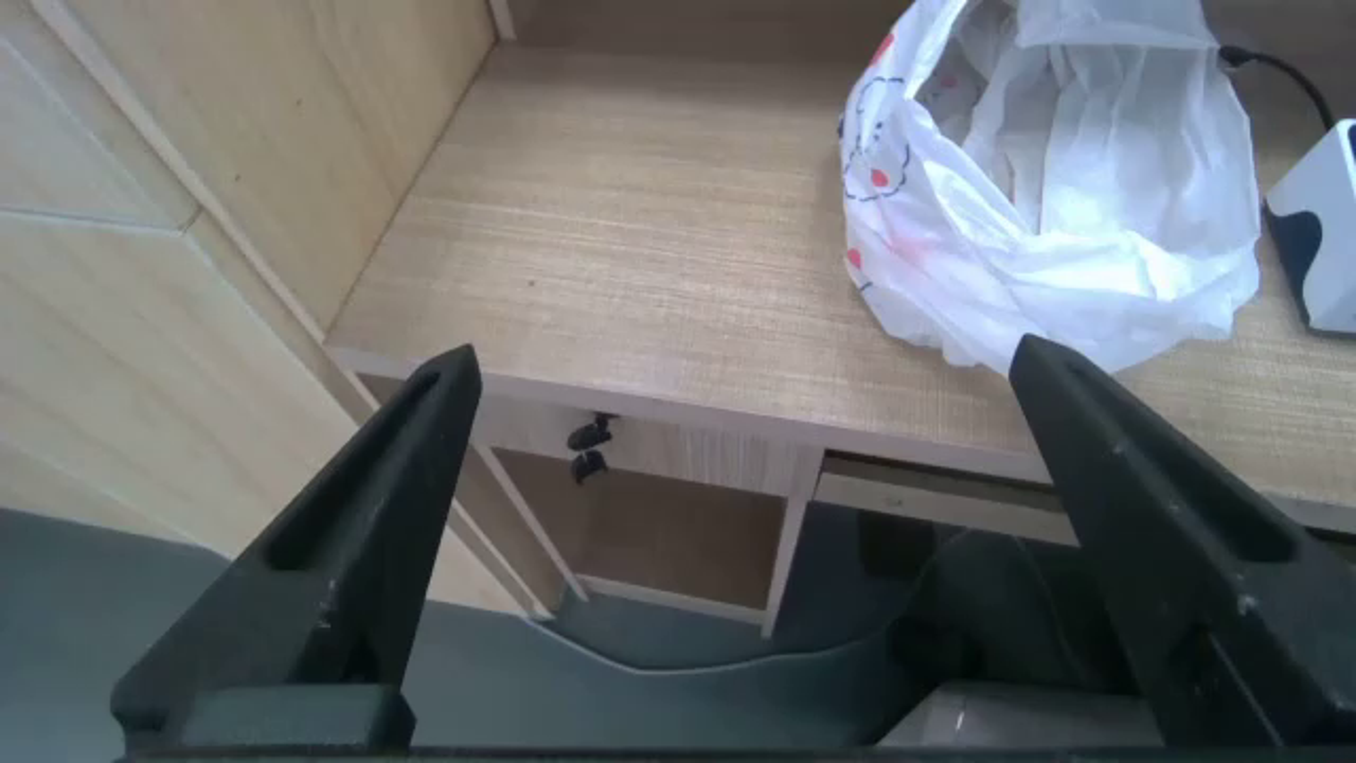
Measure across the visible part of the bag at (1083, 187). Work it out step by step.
Physical size ≈ 23.4 cm
Edges: (844, 187), (1255, 187)
Apparent size = 1255 - 844 = 411 px
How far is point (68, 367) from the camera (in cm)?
50.8
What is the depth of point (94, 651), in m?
1.07
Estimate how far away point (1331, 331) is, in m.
0.41
